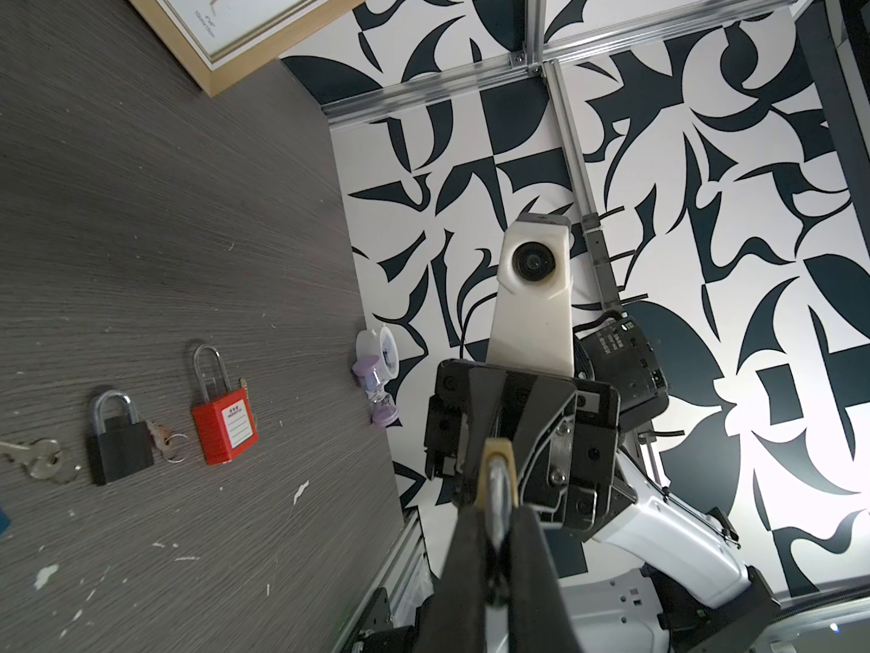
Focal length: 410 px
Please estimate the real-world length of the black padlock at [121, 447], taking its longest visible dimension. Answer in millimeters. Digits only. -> 52
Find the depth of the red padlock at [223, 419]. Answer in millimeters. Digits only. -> 323
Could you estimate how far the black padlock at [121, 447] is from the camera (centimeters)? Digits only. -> 24.9
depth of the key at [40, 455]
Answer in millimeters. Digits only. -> 217
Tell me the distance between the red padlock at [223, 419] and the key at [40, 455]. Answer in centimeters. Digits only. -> 11.0
